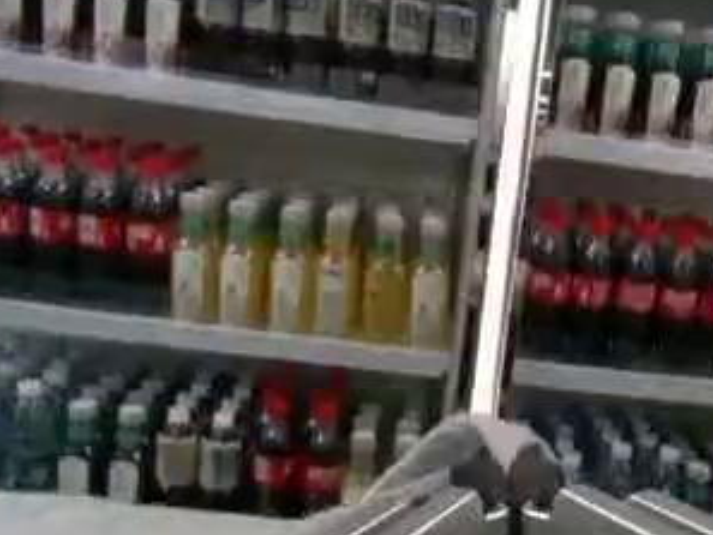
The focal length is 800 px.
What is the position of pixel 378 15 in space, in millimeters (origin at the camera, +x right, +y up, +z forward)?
(37, 382, 1237)

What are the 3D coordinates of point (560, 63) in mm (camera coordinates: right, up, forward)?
(320, 319, 1224)

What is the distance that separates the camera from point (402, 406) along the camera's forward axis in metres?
1.420

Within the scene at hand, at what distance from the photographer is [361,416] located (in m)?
1.355

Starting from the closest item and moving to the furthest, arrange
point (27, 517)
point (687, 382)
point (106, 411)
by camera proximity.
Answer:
1. point (27, 517)
2. point (687, 382)
3. point (106, 411)

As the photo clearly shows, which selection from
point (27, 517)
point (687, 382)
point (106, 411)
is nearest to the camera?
point (27, 517)

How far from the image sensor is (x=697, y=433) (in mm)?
1367

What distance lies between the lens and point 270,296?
4.174 ft

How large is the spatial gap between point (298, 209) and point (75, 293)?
363 millimetres

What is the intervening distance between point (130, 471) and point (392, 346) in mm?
453

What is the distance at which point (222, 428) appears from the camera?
1275 millimetres

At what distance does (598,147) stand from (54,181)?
0.821 m

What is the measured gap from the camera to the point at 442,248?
4.067ft

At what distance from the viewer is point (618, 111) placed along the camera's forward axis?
1.215 meters

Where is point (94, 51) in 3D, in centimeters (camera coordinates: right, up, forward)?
(-38.2, 32.0, 127.7)

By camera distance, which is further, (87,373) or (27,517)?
(87,373)

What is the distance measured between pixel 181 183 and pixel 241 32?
0.252 meters

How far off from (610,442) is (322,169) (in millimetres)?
751

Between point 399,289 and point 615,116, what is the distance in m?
0.435

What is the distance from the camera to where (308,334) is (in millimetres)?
1263

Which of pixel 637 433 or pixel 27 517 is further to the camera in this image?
pixel 637 433

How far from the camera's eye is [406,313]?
1249 millimetres
